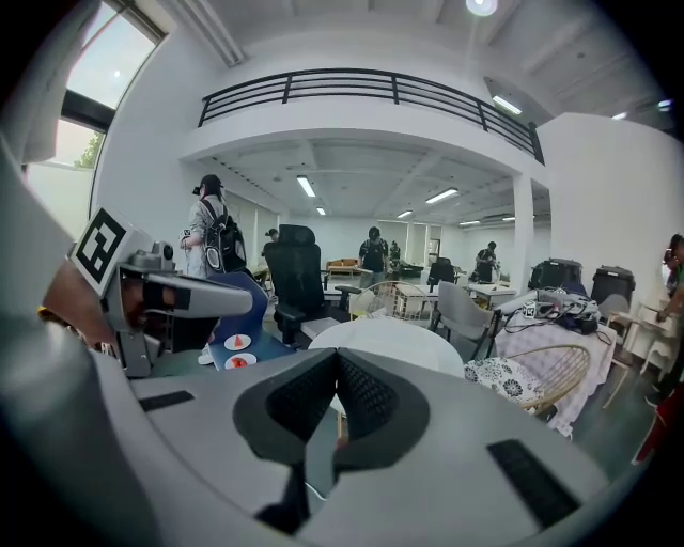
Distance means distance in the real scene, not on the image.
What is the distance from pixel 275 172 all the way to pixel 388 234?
3975 millimetres

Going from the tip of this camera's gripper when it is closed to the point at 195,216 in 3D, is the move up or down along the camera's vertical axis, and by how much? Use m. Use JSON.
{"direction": "up", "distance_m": 0.474}

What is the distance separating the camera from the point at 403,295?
1857mm

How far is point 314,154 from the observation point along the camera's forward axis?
2.286m

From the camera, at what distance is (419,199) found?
4.377m

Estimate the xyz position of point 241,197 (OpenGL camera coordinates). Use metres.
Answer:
(-2.519, 1.857, -3.487)

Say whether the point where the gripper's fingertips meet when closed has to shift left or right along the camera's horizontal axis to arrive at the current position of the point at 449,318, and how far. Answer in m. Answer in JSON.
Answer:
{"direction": "right", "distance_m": 0.818}

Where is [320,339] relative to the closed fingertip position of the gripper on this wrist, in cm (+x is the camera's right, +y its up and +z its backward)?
(-6.9, -19.7, -45.2)

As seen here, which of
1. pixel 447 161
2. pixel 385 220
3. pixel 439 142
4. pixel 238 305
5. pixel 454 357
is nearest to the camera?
pixel 238 305

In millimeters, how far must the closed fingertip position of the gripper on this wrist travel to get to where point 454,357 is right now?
526

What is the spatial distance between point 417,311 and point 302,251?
1.591m

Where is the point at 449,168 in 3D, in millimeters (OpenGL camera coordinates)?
(2056, 1945, -2417)

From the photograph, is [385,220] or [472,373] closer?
[472,373]

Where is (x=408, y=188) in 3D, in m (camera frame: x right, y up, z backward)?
(1.738, 2.108, -3.702)

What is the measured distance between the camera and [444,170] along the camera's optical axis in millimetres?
2549

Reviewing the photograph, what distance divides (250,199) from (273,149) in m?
2.094

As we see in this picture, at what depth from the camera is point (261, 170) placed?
2.972 meters

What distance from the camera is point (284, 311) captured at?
2.805 feet

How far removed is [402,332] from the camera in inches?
22.90

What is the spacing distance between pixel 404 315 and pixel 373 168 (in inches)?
111.28

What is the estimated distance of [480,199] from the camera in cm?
339.3

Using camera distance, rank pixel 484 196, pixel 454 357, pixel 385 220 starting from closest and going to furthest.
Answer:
pixel 454 357 < pixel 484 196 < pixel 385 220

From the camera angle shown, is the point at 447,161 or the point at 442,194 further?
the point at 442,194

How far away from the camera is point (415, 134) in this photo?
1.446 meters

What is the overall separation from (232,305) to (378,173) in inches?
142.37

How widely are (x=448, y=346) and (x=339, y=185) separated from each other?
420.4 cm
